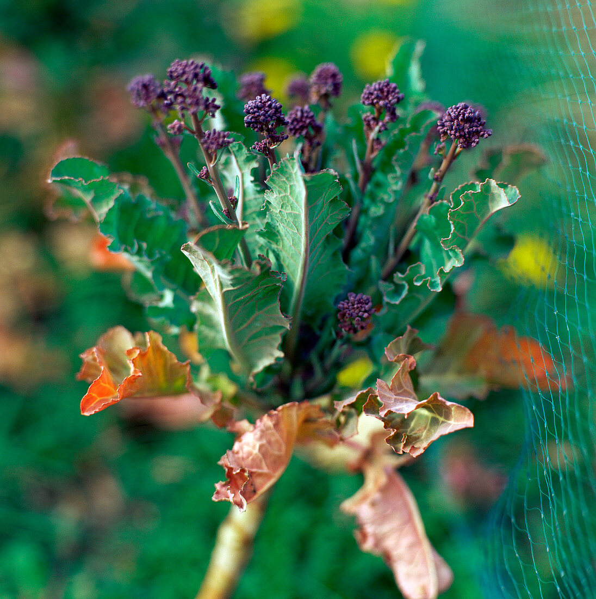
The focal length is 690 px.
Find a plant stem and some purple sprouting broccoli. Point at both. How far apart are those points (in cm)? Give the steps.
Plant stem: at (219, 187), depth ≈ 45.6 cm
Purple sprouting broccoli: at (380, 105), depth ≈ 48.6 cm
Gap in the image plane ≈ 12.8 cm
Depth gap = 48.6 - 45.6 = 3.0 cm
Distance = √(gap in the image plane² + depth gap²) = √(12.8² + 3.0²) = 13.1 cm
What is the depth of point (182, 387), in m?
0.55
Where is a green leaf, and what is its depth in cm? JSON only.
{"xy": [305, 236], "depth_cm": 47.0}
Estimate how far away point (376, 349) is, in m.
0.55
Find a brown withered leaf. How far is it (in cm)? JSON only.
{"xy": [137, 373], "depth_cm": 48.7}
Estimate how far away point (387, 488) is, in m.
0.59
